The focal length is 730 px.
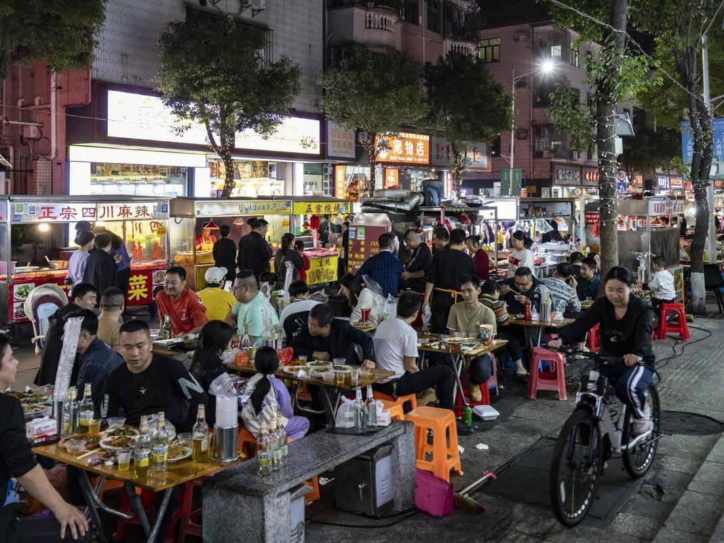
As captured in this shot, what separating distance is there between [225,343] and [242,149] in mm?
19508

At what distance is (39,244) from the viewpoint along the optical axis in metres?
21.7

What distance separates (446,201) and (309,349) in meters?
11.5

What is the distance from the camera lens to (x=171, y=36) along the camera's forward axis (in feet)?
71.1

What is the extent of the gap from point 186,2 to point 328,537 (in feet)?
71.8

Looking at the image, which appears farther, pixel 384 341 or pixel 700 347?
pixel 700 347

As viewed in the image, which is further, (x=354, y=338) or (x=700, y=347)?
(x=700, y=347)

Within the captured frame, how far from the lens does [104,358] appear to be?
678cm

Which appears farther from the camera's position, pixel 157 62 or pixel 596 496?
pixel 157 62

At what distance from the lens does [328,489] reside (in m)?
6.89

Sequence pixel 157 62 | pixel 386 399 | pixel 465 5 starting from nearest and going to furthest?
pixel 386 399 < pixel 157 62 < pixel 465 5

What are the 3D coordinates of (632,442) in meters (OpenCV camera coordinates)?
(2.49, 1.57, 6.67)

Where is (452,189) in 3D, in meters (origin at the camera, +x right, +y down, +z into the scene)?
(4.82, -4.36, 38.87)

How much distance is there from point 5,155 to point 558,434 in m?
20.1

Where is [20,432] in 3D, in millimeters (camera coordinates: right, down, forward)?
(-1938, 911, 4175)

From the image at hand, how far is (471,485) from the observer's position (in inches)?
271

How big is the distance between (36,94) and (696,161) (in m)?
18.7

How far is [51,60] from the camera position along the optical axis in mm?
18198

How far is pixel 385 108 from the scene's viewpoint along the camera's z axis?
92.4 ft

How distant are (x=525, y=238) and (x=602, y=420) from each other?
8.95 metres

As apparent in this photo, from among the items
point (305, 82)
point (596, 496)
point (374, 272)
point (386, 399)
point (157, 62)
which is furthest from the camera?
point (305, 82)

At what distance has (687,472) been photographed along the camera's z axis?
7.32m

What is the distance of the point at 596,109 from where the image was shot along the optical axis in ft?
40.8
